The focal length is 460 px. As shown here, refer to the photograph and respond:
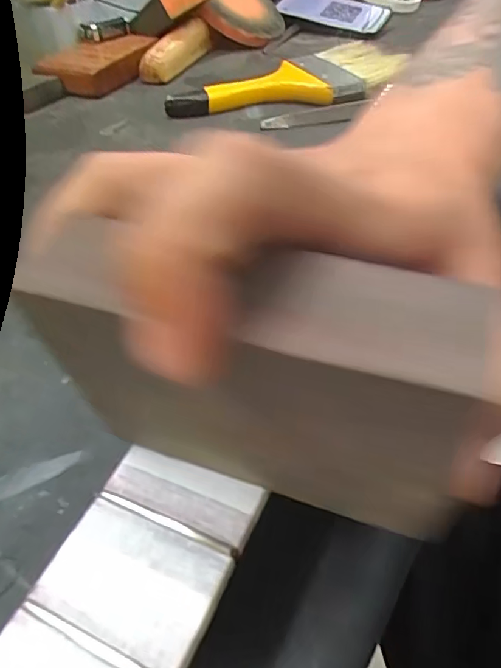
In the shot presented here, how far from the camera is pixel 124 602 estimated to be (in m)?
0.117

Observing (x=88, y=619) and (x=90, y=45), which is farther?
(x=90, y=45)

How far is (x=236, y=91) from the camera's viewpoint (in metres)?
0.422

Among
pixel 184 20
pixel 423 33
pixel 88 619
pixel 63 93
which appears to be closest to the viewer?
pixel 88 619

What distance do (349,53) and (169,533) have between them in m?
0.493

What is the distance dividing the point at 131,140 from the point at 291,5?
42.4cm

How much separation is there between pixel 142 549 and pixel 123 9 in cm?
62.0

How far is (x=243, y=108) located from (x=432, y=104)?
0.989ft

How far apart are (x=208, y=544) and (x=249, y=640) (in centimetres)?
3.2

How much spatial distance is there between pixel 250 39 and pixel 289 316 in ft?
1.977

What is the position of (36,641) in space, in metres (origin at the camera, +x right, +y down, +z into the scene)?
(-0.052, 0.075, 0.112)

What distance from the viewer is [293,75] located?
1.444 feet

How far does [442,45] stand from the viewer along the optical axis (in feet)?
0.600

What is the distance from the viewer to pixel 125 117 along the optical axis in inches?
16.41

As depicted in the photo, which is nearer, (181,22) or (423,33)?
(181,22)

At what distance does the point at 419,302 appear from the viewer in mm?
84

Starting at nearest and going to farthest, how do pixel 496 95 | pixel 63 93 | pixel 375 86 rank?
pixel 496 95, pixel 375 86, pixel 63 93

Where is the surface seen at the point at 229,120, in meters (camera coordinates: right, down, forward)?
(-0.019, -0.193, 0.416)

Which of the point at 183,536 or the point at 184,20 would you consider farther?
the point at 184,20

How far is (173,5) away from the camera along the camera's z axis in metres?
0.494

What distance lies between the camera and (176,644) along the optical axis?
109 mm

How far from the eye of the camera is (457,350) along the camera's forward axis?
2.97 inches

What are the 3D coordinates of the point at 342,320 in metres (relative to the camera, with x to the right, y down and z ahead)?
(0.017, -0.002, 0.083)
